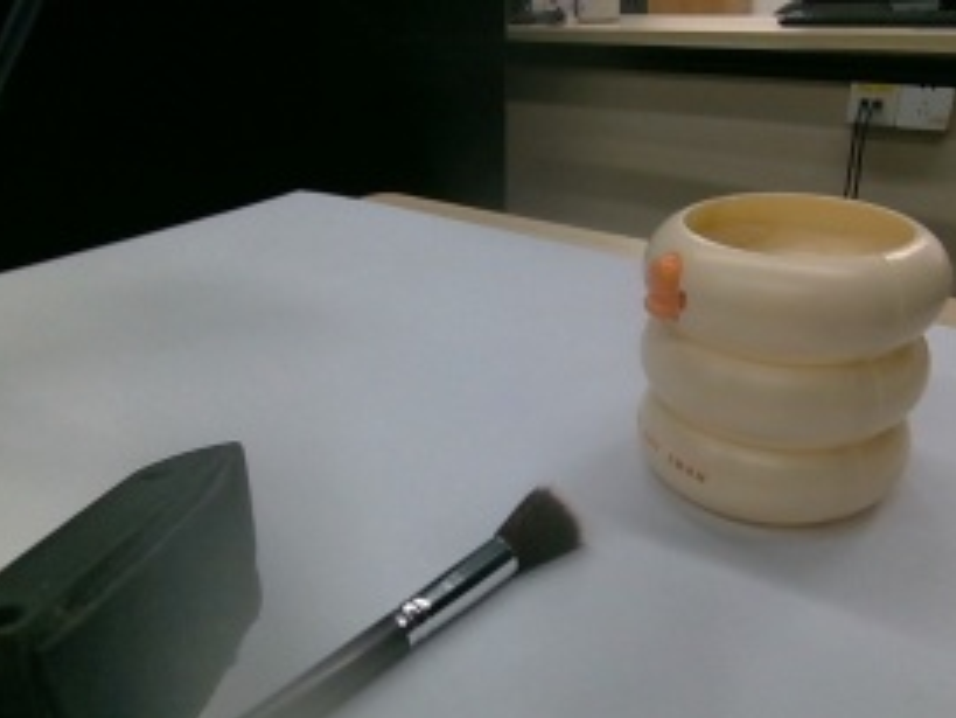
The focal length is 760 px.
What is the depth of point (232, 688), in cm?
21.9
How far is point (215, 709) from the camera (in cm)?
21.3
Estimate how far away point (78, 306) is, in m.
0.483
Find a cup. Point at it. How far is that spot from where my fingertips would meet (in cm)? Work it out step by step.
Where the fingertips would meet: pixel (608, 463), depth: about 11.2 cm
Cup: pixel (789, 362), depth: about 24.1 cm
Forward = object depth - fingertip depth = 24.1 - 11.2 = 12.9 cm
Right of the fingertips: about 6.7 cm
Down from the fingertips: about -2.4 cm
Distance = sqrt(forward^2 + right^2 + down^2) = sqrt(12.9^2 + 6.7^2 + (-2.4)^2) = 14.7 cm
